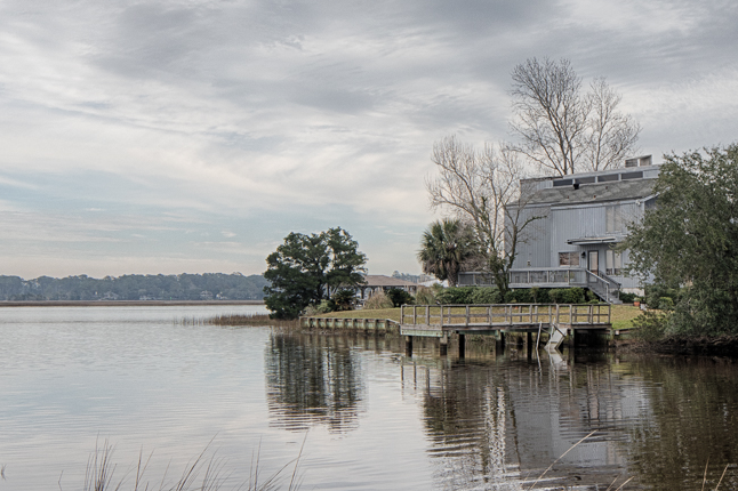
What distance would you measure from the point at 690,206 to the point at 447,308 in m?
14.7

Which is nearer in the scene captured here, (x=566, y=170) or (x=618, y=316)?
(x=618, y=316)

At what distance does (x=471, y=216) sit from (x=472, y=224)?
165 centimetres

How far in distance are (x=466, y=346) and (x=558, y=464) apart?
110ft

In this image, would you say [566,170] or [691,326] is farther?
[566,170]

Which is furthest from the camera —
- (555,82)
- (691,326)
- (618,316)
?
(555,82)

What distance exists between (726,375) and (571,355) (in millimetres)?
11867

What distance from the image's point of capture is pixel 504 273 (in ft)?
183

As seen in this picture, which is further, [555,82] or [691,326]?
[555,82]

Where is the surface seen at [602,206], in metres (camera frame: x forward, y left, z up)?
(56.22, -14.19, 2.35)

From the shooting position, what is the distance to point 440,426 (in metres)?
20.1

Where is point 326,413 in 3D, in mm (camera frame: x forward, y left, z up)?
(22794, 980, -4077)

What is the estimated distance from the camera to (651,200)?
169 feet

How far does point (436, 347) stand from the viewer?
48.0m

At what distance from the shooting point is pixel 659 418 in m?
19.7

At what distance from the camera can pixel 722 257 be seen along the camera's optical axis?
120ft

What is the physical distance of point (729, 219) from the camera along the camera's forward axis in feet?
122

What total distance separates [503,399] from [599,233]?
33.2m

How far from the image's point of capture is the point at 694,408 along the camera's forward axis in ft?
69.0

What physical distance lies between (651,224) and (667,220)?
32.3 inches

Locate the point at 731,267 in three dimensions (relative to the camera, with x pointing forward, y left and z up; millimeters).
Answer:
(36608, -14518, -892)

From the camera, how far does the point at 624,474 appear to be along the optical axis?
1362 cm

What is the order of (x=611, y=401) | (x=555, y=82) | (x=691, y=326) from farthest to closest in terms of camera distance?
(x=555, y=82), (x=691, y=326), (x=611, y=401)
